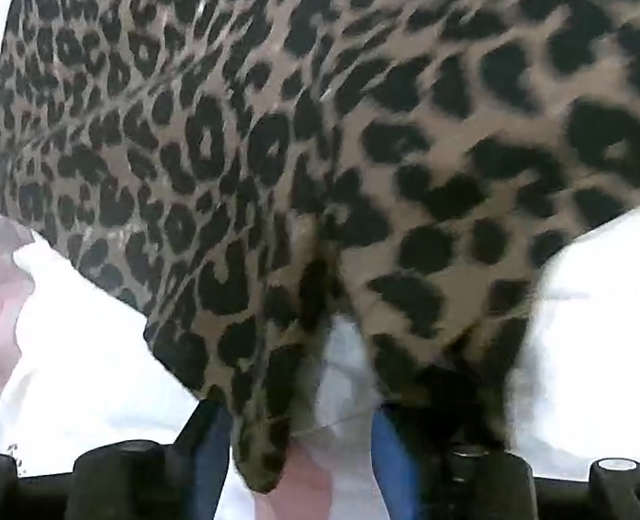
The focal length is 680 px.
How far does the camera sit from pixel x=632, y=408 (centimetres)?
17.2
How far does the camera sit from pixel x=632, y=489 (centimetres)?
7.9
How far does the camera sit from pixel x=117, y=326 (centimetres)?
32.1
